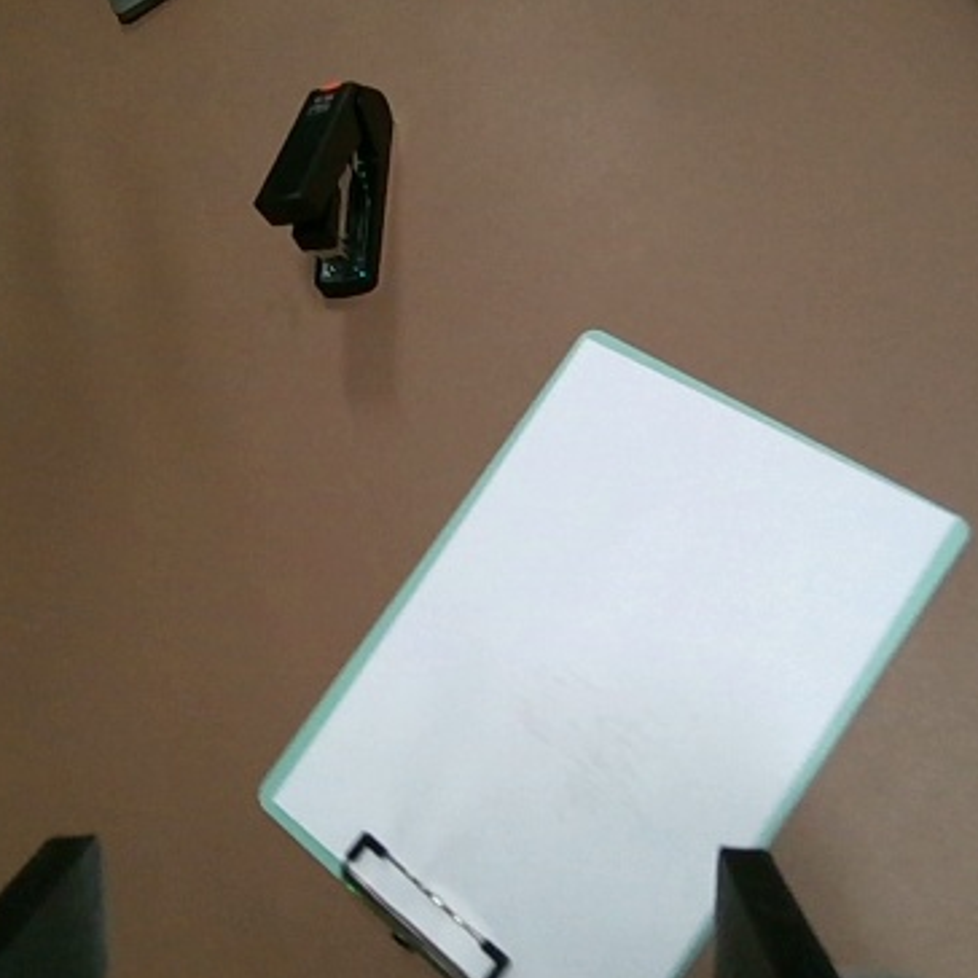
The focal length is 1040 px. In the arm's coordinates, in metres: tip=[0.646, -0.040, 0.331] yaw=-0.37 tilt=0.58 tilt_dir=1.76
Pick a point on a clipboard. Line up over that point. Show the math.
Clipboard: at (630, 702)
Going straight down, the gripper lands at: (711, 879)
Offset right in the picture ≈ -0.032 m
Offset up in the picture ≈ 0.080 m
Picture right, in the arm's axes = (cos(yaw), sin(yaw)) = (cos(-0.37), sin(-0.37)) = (0.932, -0.362)
Picture up, in the arm's axes = (-sin(yaw), cos(yaw)) = (0.362, 0.932)
Move = offset right · picture right + offset up · picture up = -0.032 · (0.932, -0.362) + 0.080 · (0.362, 0.932) = (-0.001, 0.086) m
New position = tip + move = (0.646, -0.040) + (-0.001, 0.086) = (0.645, 0.046) m
Length of the move = √((-0.001)² + 0.086²) = 0.086 m
Already lined up (within 0.02 m)? 0.086 ≥ 0.02, so no
